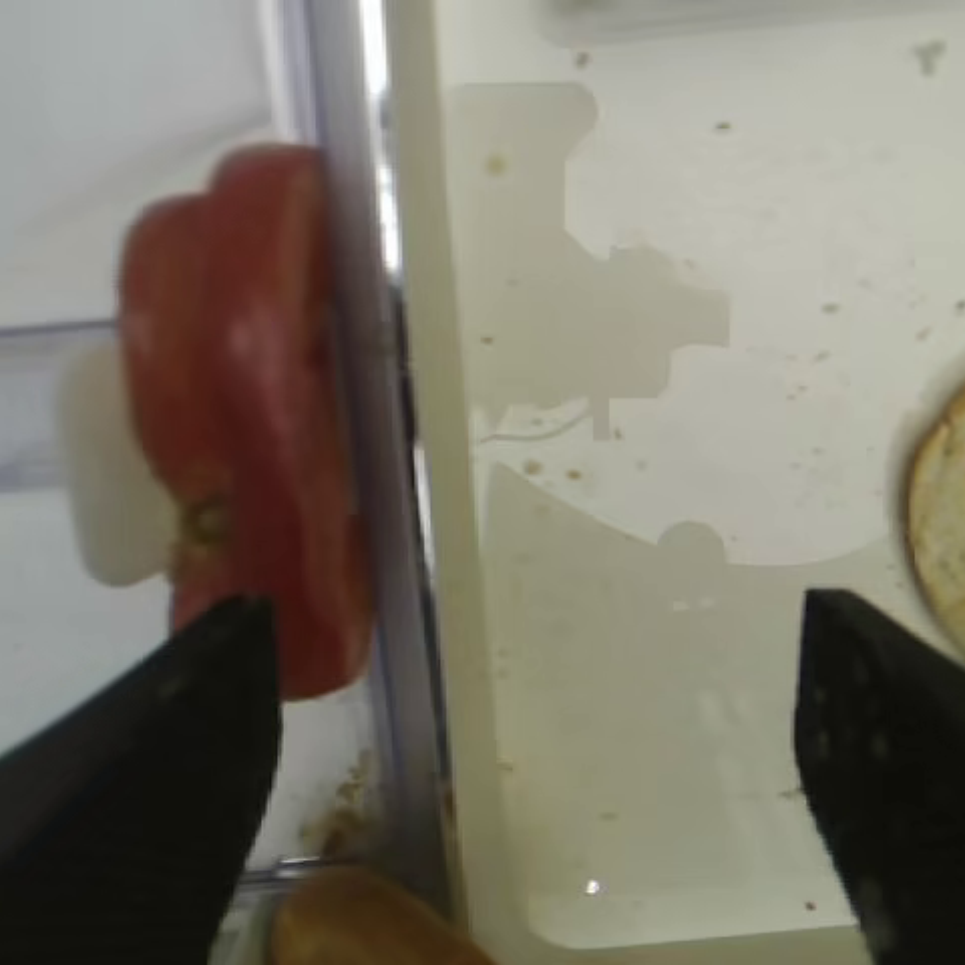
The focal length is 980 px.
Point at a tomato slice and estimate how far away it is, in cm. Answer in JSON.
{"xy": [268, 282], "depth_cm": 14.0}
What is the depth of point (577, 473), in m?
0.213
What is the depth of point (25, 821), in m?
0.071
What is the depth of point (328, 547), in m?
0.153
